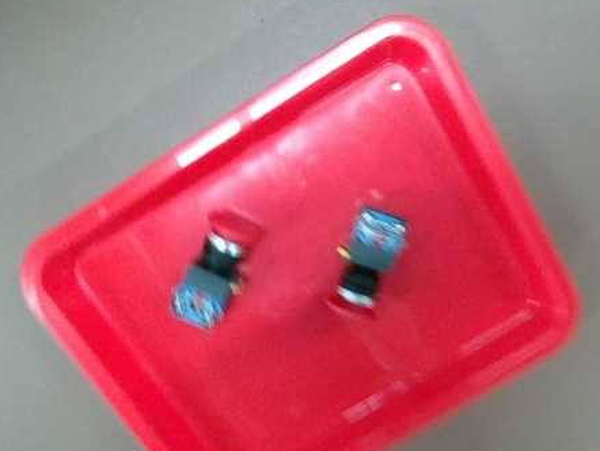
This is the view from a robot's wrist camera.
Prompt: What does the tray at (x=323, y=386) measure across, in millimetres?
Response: Around 331 mm

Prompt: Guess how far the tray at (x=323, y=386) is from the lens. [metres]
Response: Around 0.414 m

